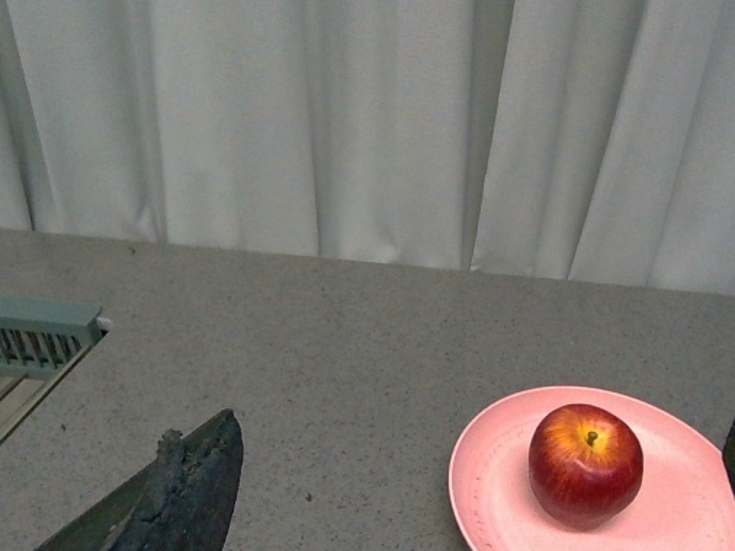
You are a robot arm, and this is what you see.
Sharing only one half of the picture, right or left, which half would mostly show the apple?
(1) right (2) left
1

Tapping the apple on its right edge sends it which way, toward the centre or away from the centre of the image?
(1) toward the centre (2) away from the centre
1

